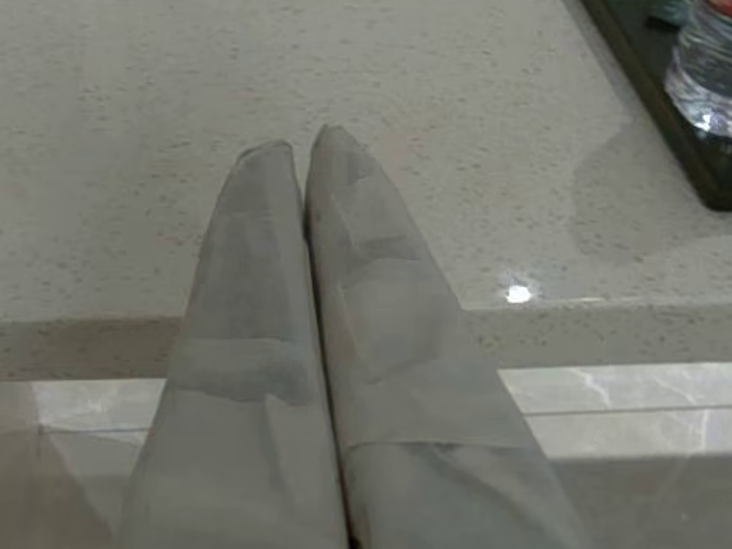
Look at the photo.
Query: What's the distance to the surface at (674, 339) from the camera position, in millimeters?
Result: 467 mm.
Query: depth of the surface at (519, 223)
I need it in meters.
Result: 0.481 m.
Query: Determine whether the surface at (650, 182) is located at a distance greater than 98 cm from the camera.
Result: No.
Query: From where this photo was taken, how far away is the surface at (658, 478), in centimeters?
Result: 151.4 cm.
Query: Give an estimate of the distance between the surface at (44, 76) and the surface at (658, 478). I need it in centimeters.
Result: 119.9 cm.
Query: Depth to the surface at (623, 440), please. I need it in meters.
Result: 1.552 m.
